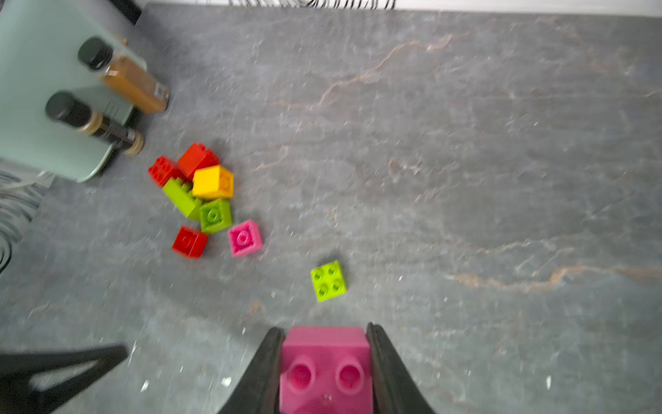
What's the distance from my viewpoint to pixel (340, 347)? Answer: 7.8 centimetres.
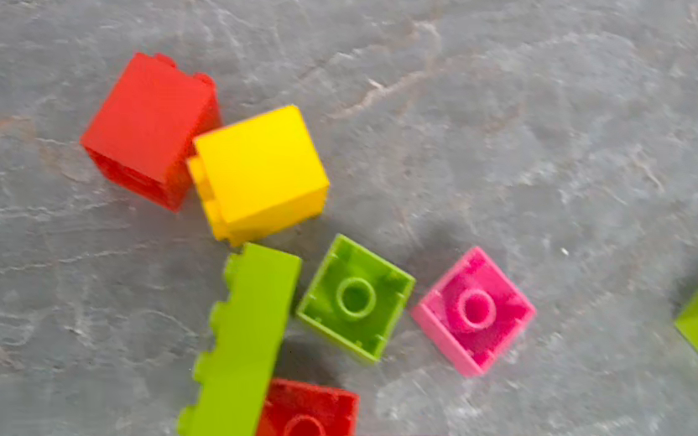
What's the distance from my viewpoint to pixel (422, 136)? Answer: 24.6 centimetres.
